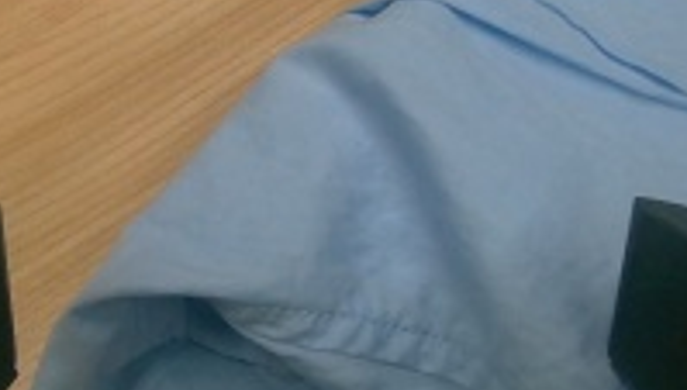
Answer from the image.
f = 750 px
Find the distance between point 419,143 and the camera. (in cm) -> About 12.6 centimeters.
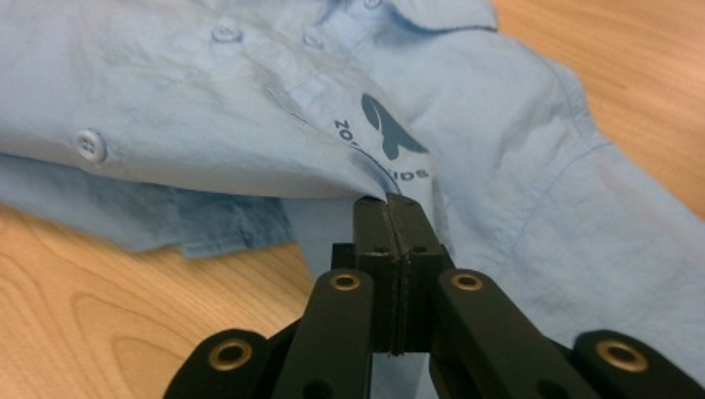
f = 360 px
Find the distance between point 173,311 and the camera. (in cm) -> About 15.4 centimeters.
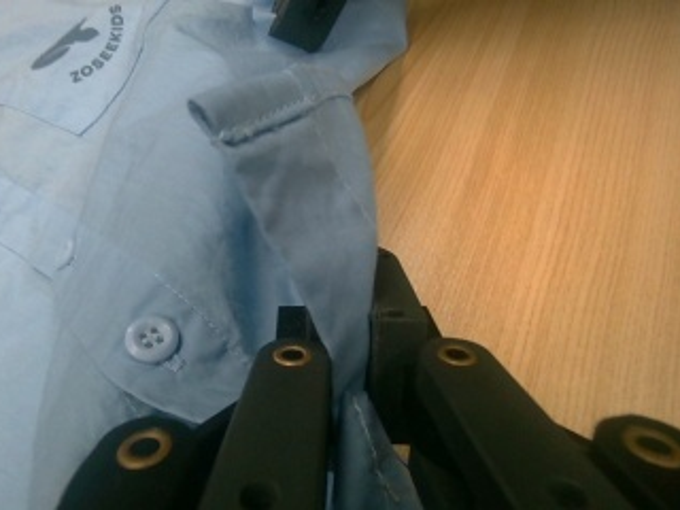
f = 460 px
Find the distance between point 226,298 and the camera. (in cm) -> About 11.1 centimeters.
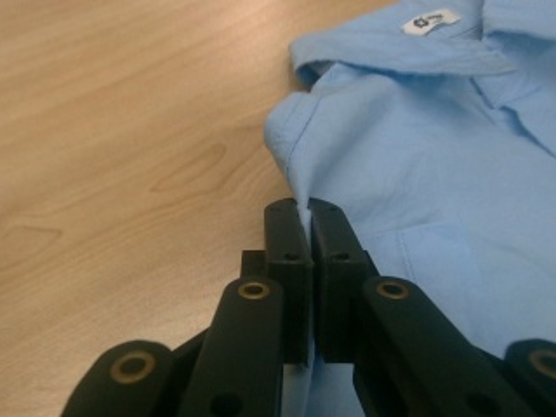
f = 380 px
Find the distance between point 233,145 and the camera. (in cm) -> About 16.4 centimeters.
